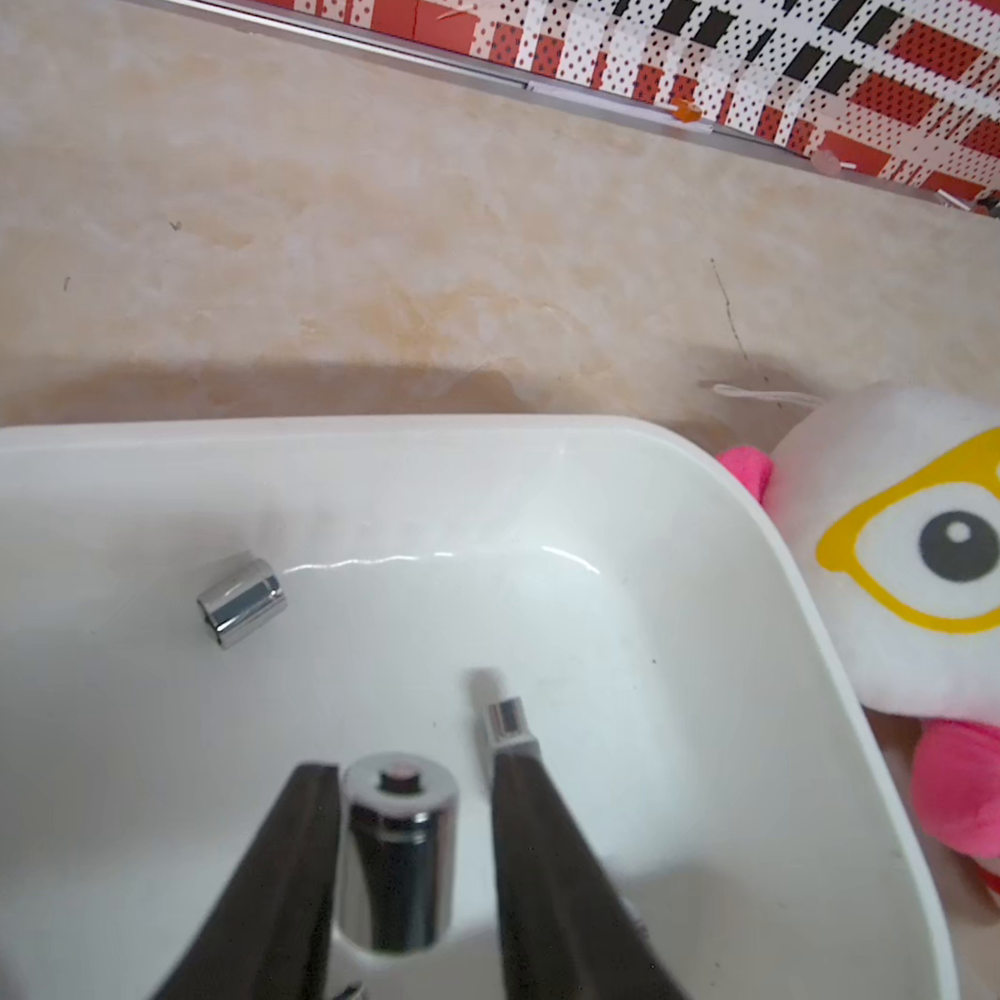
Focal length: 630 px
how far ahead along the gripper direction is the storage box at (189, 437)
(Unit: millimetres)
Answer: Roughly 65 mm.
how far ahead along the gripper direction is the plush doll
(Unit: millimetres)
Answer: Roughly 93 mm.
Which direction and how far sideways to align the fingertips with the plush doll (millimetres)?
Answer: 169 mm to the right.
vertical gripper-frame offset to the storage box (millimetres)?
Answer: 23 mm up.
Need the left-right offset of the storage box wrt the fingertips. (Unit: millimetres)
Answer: 51 mm to the left.
